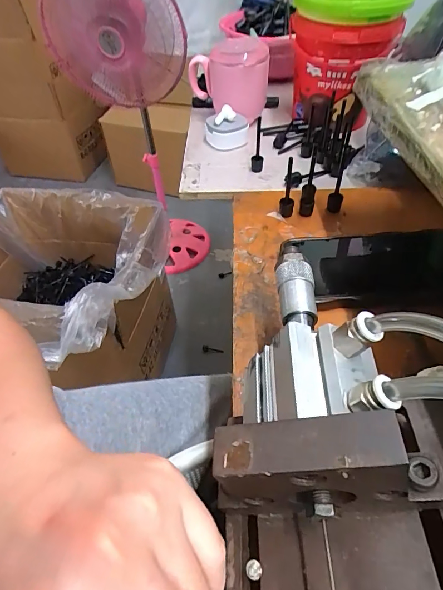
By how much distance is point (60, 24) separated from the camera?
905 millimetres

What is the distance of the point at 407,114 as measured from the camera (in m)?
0.239

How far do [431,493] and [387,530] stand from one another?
30mm

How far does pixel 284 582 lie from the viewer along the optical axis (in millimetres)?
170

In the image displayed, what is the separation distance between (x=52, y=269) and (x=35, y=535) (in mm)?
1050

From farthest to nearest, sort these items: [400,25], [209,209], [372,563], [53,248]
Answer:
[209,209], [53,248], [400,25], [372,563]

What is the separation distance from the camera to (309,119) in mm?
518

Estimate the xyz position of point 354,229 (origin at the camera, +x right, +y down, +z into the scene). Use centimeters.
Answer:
(13.0, -6.4, 36.3)

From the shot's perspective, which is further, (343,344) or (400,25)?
(400,25)

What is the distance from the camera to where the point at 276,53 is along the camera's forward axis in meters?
0.583

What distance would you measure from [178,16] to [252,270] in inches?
31.66

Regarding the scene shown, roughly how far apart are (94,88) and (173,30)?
26.8cm

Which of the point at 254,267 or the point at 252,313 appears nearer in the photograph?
the point at 252,313

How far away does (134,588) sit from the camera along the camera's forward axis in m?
0.110

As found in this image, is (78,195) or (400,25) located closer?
(400,25)

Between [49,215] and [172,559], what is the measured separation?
101.2 cm

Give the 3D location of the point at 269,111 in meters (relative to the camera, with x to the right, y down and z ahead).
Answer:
(0.073, -0.278, 0.562)

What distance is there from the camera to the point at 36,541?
0.118 meters

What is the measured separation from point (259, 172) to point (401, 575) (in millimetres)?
403

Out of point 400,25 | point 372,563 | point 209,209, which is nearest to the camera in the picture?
point 372,563

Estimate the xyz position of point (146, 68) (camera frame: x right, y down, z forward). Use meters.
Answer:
(-0.196, -0.588, 0.962)

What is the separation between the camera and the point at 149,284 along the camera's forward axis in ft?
2.325

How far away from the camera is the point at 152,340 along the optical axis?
963 mm
